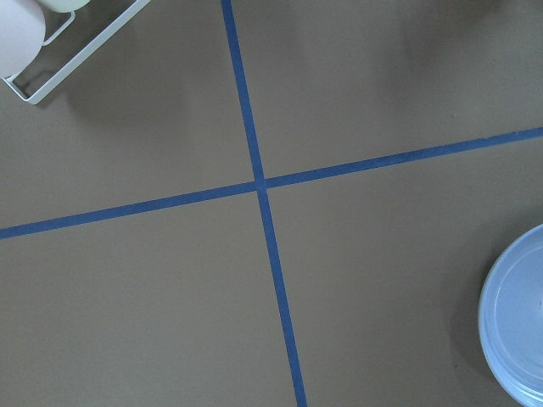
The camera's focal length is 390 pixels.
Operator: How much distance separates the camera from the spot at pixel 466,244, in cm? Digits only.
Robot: 40.1
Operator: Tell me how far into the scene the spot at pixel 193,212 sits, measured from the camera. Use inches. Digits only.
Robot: 15.3
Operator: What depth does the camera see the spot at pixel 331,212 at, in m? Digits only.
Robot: 0.395
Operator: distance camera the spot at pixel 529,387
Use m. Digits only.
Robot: 0.396
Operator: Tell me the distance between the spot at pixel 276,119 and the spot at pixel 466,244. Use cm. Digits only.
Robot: 23.1
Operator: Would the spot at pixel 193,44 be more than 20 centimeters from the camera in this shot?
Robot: Yes
